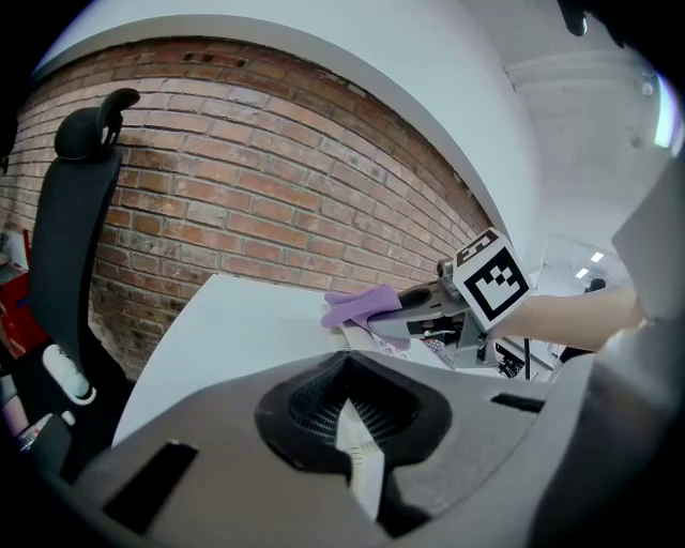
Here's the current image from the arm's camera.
I want the depth gap: how far behind the cloth at [362, 304] is the spot at [320, 304]? In millimetres, please. Answer in JSON.
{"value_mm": 267}
Say the depth of the spot at [225, 331]. In millimetres, please. Answer in JSON.
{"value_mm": 236}
Is the spot at [298, 226] at less than 600 millimeters from the camera? Answer in JSON.
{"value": true}
From the viewpoint of this shot, is the spot at [340, 278] under 1300 millimeters away? Answer in JSON.
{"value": true}
Depth-wise, which is further back, the spot at [378, 292] or the spot at [278, 238]? Answer in JSON.
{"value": "spot at [278, 238]"}
